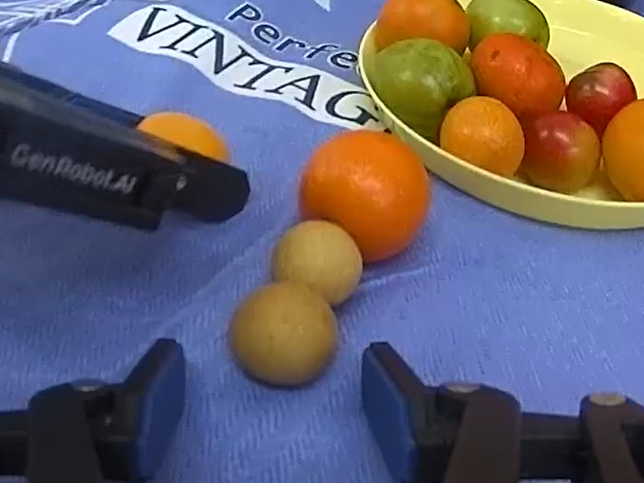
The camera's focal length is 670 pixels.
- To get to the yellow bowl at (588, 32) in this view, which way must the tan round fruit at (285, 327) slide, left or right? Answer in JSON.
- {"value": "right"}
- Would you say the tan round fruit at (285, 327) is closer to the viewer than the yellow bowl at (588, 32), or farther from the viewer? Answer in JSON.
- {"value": "closer"}
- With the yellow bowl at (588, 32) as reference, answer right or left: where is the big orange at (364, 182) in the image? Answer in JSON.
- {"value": "left"}
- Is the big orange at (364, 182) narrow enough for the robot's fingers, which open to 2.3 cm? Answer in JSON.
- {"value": false}
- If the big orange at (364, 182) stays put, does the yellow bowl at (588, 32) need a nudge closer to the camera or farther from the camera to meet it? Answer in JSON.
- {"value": "closer"}
